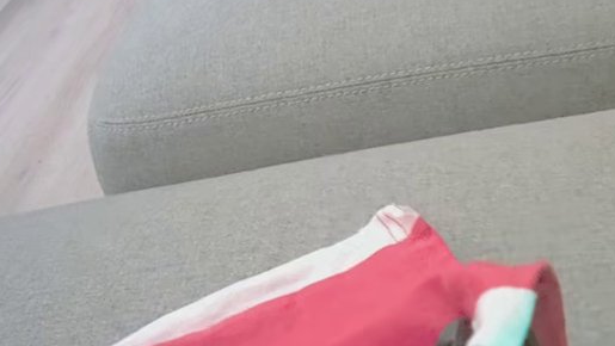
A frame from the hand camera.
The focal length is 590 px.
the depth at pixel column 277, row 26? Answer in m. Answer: 0.532 meters
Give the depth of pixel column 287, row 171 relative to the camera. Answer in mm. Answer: 374 millimeters
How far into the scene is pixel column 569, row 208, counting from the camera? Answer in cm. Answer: 25.6 centimeters
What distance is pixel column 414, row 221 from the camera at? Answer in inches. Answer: 10.6 inches
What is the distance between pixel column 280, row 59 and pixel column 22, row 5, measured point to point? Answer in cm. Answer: 165.6 centimeters
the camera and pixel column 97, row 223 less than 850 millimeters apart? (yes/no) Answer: yes
